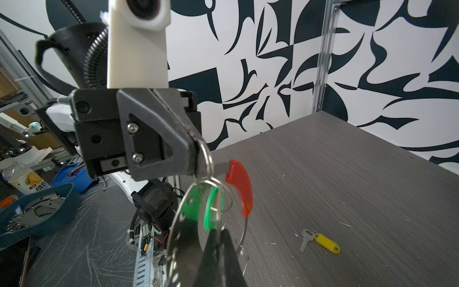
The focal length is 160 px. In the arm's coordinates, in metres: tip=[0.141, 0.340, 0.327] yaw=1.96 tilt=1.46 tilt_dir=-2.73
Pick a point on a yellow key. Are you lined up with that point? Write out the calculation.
Yellow key: at (325, 243)
Where the gripper would land if lowered straight down: below the image
Offset right in the image ≈ 0.179 m
Offset up in the image ≈ 0.129 m
Image right, in the arm's axes = (cos(yaw), sin(yaw)) = (cos(1.96), sin(1.96)) = (-0.379, 0.925)
Image up, in the arm's axes = (-sin(yaw), cos(yaw)) = (-0.925, -0.379)
Move = offset right * image right + offset up * image up = 0.179 * (-0.379, 0.925) + 0.129 * (-0.925, -0.379) = (-0.187, 0.117) m
New position = tip + move = (0.141, 0.340) + (-0.187, 0.117) = (-0.046, 0.457) m
Distance to move = sqrt((-0.187)^2 + 0.117^2) = 0.221 m
Lined up (within 0.02 m)? 0.221 >= 0.02, so no
